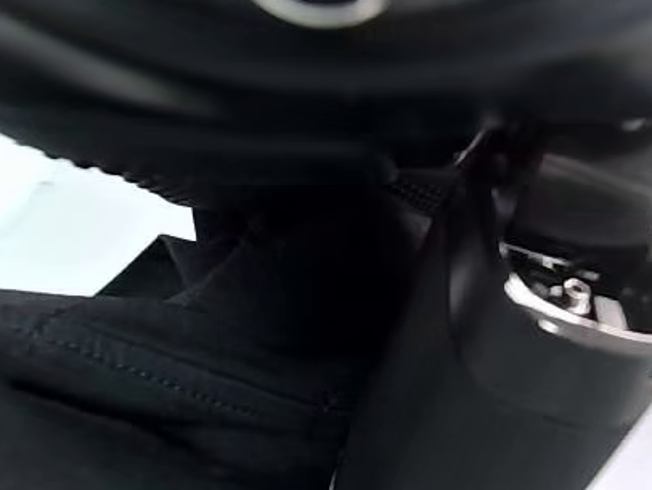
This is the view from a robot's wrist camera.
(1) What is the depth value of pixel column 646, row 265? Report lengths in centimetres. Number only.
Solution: 6.1
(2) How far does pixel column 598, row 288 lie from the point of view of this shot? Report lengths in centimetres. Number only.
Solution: 6.1
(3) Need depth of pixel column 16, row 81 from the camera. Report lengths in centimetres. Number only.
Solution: 5.8
